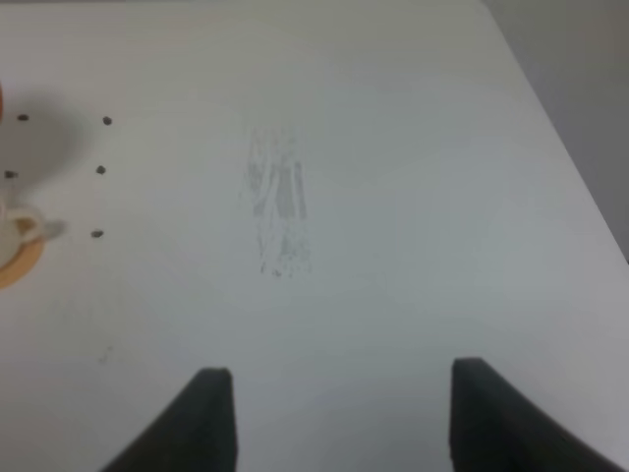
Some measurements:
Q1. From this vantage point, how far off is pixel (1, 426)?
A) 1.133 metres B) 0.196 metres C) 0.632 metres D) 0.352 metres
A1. D)

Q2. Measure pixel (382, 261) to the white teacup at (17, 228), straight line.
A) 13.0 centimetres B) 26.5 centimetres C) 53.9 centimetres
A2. B)

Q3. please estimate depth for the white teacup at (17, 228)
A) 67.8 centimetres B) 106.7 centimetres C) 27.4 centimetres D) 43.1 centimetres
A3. D)

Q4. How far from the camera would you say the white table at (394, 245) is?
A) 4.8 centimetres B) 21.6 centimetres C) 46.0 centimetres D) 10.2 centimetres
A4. C)

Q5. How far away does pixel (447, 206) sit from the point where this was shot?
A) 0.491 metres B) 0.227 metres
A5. A)

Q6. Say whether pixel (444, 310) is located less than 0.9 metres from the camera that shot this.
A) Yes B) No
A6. A)

